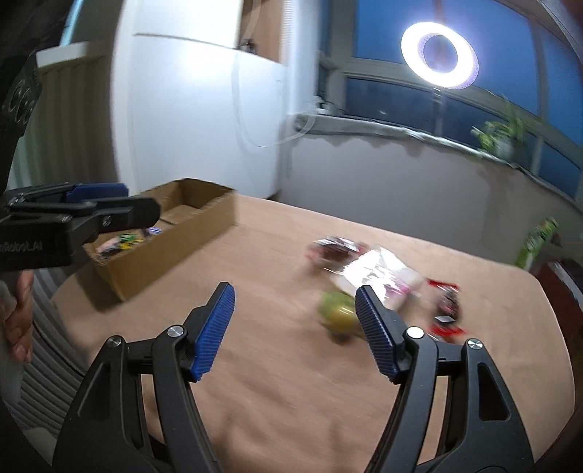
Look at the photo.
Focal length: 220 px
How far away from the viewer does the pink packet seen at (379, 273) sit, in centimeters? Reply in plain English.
From the viewpoint of this photo, the pink packet seen at (379, 273) is 24.1 centimeters away.
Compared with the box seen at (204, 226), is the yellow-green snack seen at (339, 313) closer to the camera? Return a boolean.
true
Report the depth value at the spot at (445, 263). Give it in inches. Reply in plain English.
The estimated depth of the spot at (445, 263) from the camera is 12.4 inches.
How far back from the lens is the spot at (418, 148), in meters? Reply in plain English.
The spot at (418, 148) has a depth from the camera of 0.639 meters.
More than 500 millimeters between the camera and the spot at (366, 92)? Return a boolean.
true
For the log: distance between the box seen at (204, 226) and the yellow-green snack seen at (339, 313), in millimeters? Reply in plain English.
The estimated distance from the yellow-green snack seen at (339, 313) to the box seen at (204, 226) is 226 millimeters.
